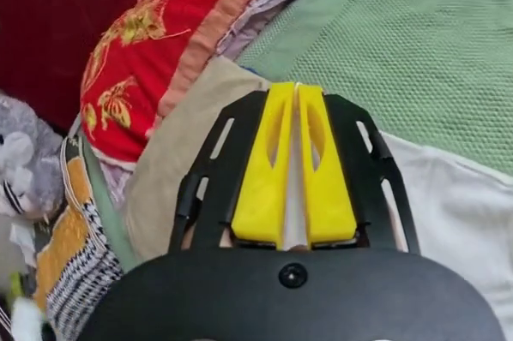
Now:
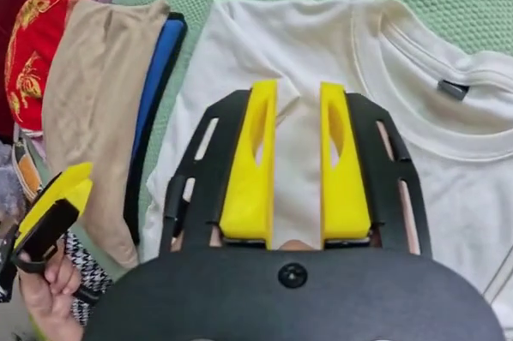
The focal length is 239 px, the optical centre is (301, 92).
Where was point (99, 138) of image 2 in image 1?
hidden
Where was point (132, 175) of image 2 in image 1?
hidden
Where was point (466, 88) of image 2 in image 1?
out of view
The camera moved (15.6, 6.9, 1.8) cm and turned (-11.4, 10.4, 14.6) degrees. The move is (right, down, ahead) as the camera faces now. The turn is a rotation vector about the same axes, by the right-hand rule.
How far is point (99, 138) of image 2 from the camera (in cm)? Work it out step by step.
In image 1: hidden, so can't triangulate
Depth by eye ≈ 20.9 cm
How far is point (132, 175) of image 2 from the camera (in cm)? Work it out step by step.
In image 1: hidden, so can't triangulate
Depth by eye ≈ 22.2 cm
